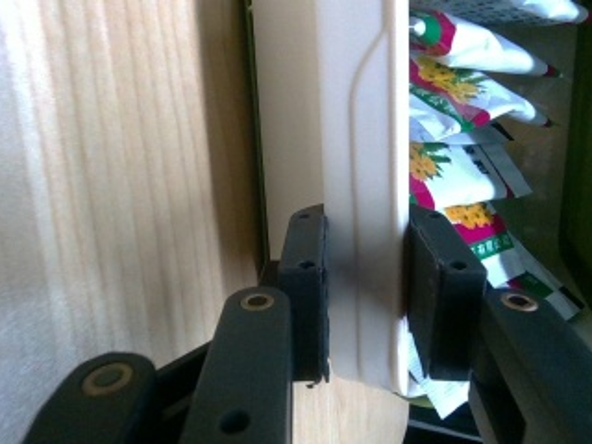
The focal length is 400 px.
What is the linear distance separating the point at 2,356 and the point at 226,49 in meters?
0.101

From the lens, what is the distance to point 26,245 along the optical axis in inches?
3.13

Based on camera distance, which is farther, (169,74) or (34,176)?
(169,74)

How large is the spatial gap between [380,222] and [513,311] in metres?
0.033

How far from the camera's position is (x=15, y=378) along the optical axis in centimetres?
7.9

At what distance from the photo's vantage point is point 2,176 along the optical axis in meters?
0.075

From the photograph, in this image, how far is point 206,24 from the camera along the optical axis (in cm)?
12.1

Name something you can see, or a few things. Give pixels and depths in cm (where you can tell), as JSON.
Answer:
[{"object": "drawer", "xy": [354, 185], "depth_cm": 8.9}, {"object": "sachets", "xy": [456, 167]}]

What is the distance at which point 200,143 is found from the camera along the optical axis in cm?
12.2

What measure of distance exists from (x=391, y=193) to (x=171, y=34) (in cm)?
7.3

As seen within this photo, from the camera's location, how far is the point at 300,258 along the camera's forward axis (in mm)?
77

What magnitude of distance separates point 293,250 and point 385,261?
0.073 feet

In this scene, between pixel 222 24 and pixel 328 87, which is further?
pixel 222 24

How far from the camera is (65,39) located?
84 mm

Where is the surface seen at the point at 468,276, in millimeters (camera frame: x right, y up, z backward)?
(31, -10, -69)

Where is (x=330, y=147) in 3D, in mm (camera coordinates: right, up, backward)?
(8, 17, -89)

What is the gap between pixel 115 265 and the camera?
98 mm

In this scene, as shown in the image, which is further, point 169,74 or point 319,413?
point 319,413
